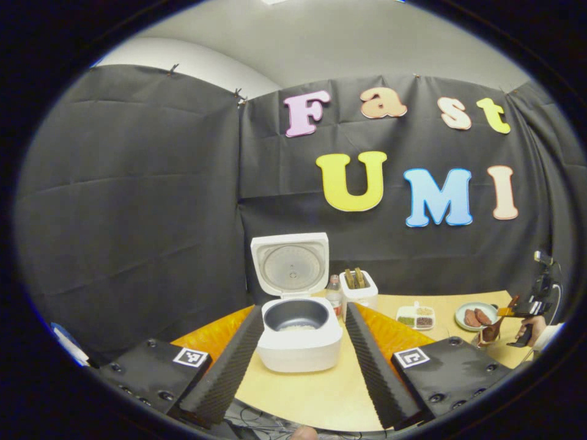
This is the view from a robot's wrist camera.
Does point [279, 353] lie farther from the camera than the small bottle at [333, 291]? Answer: no
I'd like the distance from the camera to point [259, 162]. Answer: Relative to the camera, point [259, 162] sits at a depth of 119.9 cm.
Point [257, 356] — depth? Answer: Along the camera's viewing axis, point [257, 356] is 50.9 cm out.
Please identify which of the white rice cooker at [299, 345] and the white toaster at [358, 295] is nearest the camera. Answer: Of the two, the white rice cooker at [299, 345] and the white toaster at [358, 295], the one nearest the camera is the white rice cooker.
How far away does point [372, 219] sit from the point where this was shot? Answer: From where the picture was taken, point [372, 219] is about 92.6 cm away.
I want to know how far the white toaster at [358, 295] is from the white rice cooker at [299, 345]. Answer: Going straight from the white toaster at [358, 295] to the white rice cooker at [299, 345] covers 34.9 cm.
